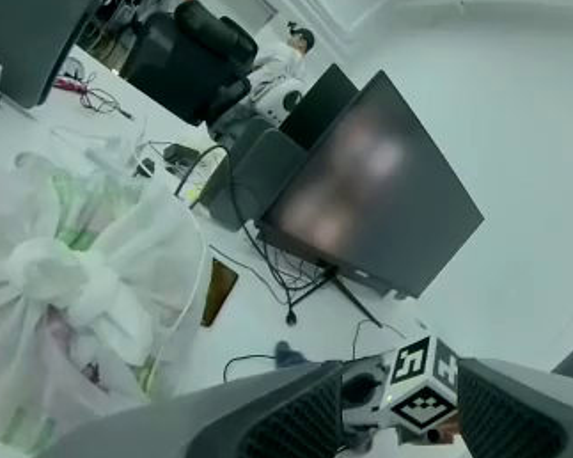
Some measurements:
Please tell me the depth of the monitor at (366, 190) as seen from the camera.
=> 0.533 m.
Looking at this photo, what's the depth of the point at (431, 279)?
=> 0.772 m.
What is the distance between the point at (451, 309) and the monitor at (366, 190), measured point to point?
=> 0.963 m.
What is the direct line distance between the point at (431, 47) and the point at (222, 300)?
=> 2.767 m.
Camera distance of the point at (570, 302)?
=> 0.642 m.
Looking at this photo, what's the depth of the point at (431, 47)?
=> 1.979 m.
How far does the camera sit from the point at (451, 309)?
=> 1.093 m.
